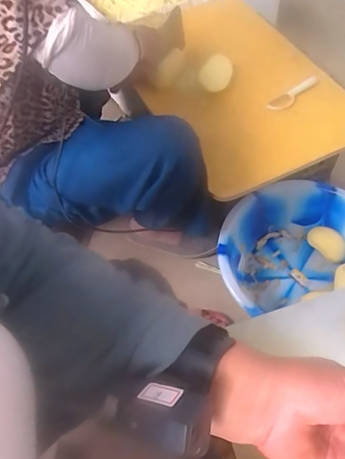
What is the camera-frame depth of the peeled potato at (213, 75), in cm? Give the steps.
Edges: (216, 54), (216, 92)
Physical size across the line of sight: about 7.8 cm
Size in the image = 92 - 54 = 38 px
Focal length: about 380 px
Depth = focal length * physical size / size in the image = 380 * 7.8 / 38 = 78.0 cm
